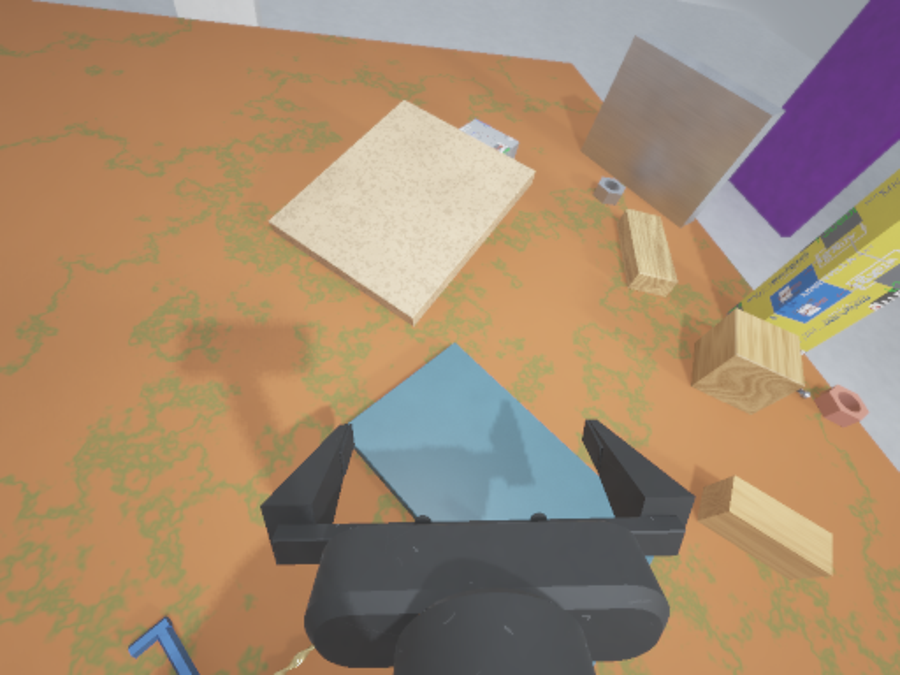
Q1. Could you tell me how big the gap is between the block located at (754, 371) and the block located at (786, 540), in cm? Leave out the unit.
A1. 7.3

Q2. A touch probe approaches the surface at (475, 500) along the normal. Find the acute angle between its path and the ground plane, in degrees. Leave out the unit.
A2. 90

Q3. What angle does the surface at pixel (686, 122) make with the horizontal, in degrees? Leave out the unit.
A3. 90

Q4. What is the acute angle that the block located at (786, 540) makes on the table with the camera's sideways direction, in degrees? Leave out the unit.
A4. 32

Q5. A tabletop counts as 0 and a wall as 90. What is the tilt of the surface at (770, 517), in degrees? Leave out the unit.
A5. 0

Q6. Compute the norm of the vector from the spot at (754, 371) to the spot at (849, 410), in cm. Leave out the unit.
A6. 10.2

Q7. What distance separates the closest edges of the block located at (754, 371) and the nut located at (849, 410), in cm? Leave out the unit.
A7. 5.1

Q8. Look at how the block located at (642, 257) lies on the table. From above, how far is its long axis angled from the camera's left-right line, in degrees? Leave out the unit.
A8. 82

